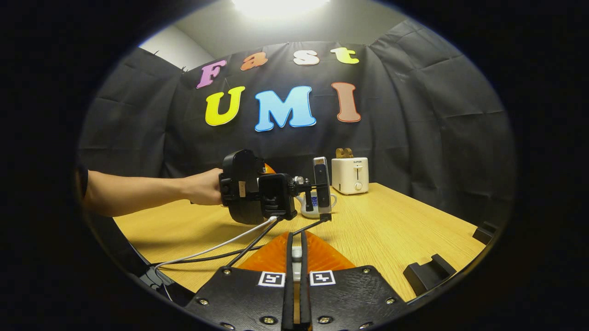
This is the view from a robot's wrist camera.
Q: distance between the spot at pixel 216,70 and the spot at pixel 245,220, in mm?
1294 mm
How do the spot at pixel 402,228 and the spot at pixel 318,119 compare, which is closer to the camera?
The spot at pixel 402,228
What's the range from the camera to the spot at pixel 216,70, in mm?
795 mm
Looking at this photo, what's the depth of the spot at pixel 257,260, in mm?
86 mm
Depth of the spot at pixel 271,107 from the viewer, in mm?
780 mm
Looking from the camera, how much further away is the spot at pixel 398,100 than the spot at pixel 245,220, in mm?
411 mm
